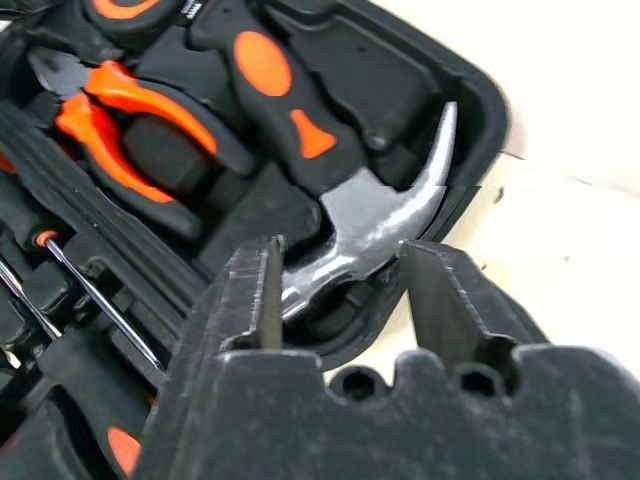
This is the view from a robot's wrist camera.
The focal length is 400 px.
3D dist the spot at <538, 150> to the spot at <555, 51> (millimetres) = 44
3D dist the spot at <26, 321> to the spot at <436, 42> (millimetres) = 209
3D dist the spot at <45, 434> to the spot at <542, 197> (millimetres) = 207
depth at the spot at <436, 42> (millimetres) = 159
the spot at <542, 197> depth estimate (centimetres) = 15
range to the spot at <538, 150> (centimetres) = 15
